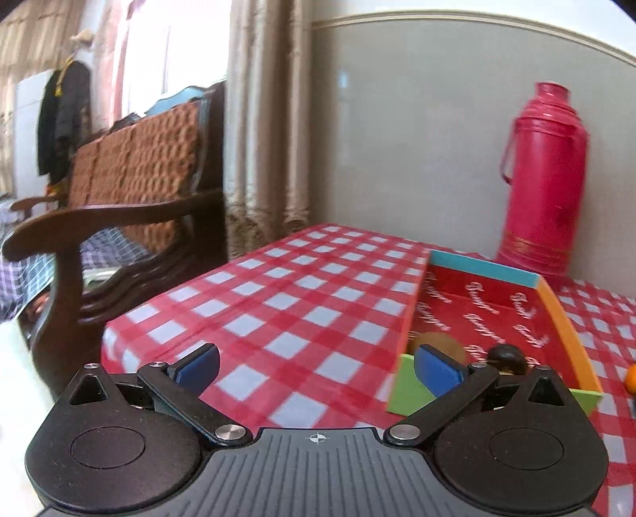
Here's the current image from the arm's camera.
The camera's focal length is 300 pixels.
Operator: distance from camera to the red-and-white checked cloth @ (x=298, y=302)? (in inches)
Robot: Approx. 13.5 inches
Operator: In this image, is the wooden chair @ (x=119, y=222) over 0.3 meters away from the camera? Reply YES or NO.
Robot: YES
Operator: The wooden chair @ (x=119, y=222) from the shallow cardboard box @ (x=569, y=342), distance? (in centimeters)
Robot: Approx. 72.4 centimeters
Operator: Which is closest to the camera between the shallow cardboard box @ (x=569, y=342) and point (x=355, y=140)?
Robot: The shallow cardboard box @ (x=569, y=342)
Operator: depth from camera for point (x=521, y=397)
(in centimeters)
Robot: Approx. 6.6 centimeters
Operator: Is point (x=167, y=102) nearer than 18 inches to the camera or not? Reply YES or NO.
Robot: NO
